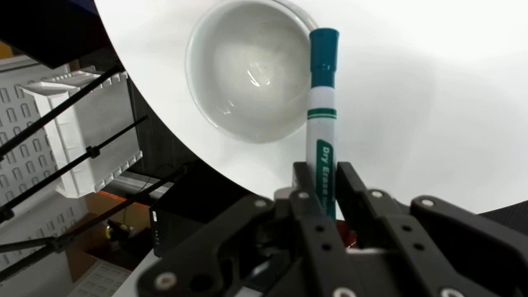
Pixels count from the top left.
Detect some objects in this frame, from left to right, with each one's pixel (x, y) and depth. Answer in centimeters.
1. cardboard box: [6, 51], 106.4 cm
2. black electronic device: [54, 34], 79.6 cm
3. white plastic bin: [104, 278], 163.1 cm
4. white plastic bin: [105, 111], 123.1 cm
5. cardboard box: [136, 215], 148.3 cm
6. black electronic device: [203, 193], 99.7 cm
7. white ceramic bowl: [248, 72], 33.2 cm

